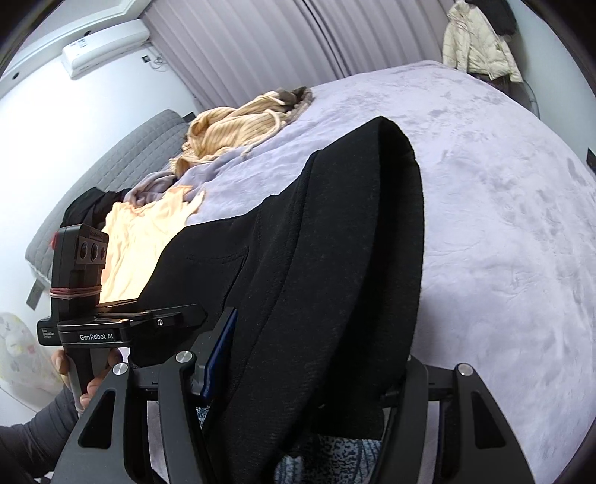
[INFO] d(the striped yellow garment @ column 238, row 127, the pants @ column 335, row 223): 944 mm
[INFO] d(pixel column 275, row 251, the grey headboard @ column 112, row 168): 1644 mm
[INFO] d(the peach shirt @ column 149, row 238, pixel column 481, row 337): 831 mm
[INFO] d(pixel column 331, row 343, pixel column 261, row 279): 41 mm
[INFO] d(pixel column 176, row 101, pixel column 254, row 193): 2080 mm
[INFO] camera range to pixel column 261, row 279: 94 mm
